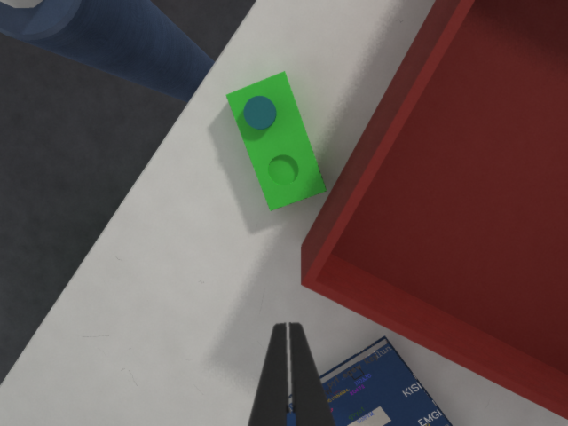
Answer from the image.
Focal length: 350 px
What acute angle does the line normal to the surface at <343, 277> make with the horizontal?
Roughly 0°
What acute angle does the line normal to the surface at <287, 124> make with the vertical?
Roughly 0°
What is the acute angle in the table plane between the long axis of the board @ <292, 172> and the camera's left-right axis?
Roughly 70°
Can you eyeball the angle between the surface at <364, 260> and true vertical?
Roughly 90°
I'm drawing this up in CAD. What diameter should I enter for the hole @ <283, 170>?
Roughly 22 mm
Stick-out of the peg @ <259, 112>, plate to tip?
Roughly 7 mm
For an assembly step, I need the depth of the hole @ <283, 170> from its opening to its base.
Roughly 3 mm
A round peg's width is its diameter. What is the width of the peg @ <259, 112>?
Roughly 22 mm
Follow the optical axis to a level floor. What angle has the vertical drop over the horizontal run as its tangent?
Roughly 79°
